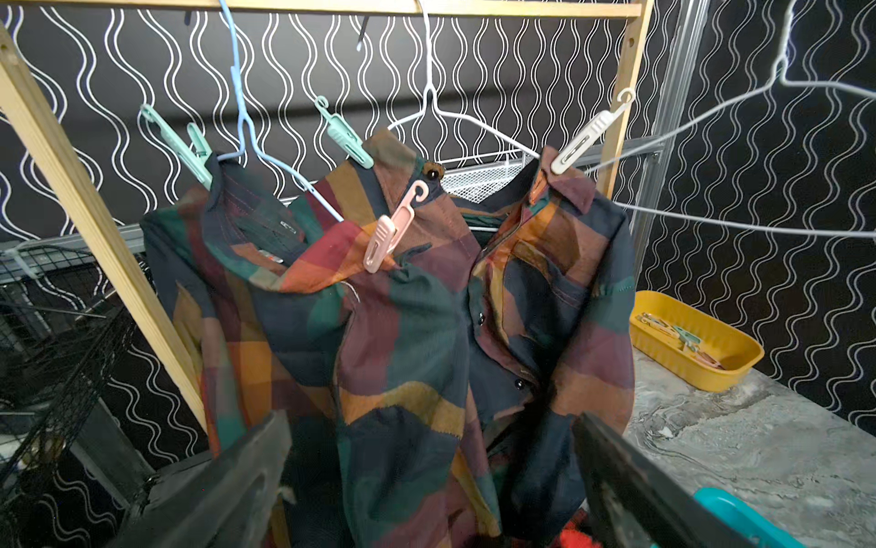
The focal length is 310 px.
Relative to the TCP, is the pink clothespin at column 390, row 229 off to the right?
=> No.
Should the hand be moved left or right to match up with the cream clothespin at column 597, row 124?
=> right
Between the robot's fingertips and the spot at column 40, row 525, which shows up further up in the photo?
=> The robot's fingertips.
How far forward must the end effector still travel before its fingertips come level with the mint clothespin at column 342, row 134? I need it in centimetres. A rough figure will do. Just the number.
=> 25
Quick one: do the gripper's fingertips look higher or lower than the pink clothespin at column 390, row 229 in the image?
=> Lower.
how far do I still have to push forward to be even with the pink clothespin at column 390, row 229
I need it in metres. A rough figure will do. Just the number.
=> 0.12
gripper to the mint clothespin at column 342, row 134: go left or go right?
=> left
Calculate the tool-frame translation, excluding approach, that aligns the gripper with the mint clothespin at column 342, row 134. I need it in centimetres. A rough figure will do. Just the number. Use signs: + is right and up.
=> [-9, 6]
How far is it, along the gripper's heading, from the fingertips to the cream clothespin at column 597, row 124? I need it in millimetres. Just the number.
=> 208
